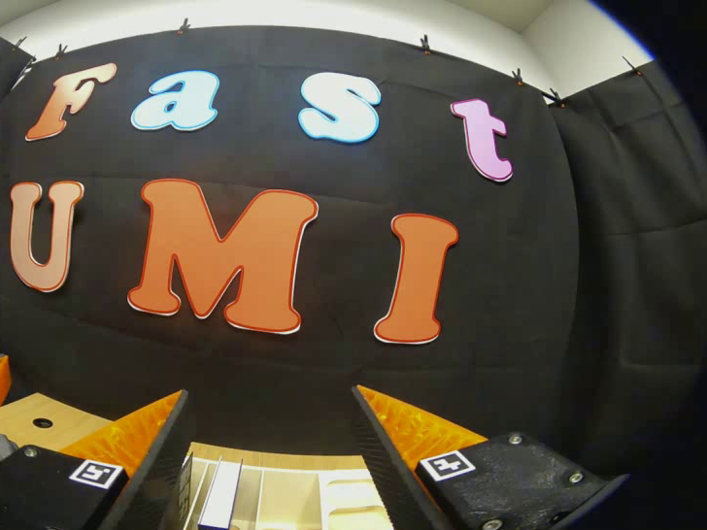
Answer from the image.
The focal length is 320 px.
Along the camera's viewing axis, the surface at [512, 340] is 73.3cm out.
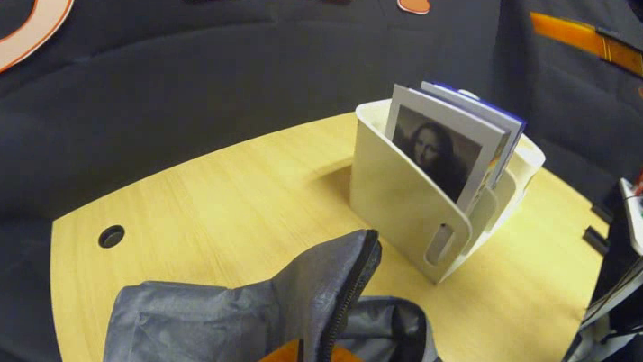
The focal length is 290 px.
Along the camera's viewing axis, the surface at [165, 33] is 39.1cm out.
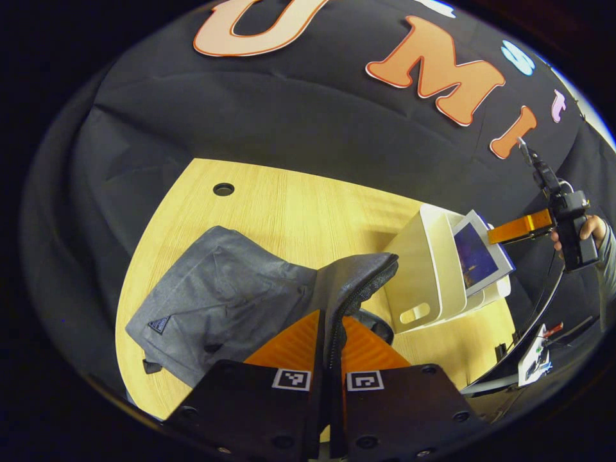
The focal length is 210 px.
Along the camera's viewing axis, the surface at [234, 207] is 48.6cm out.
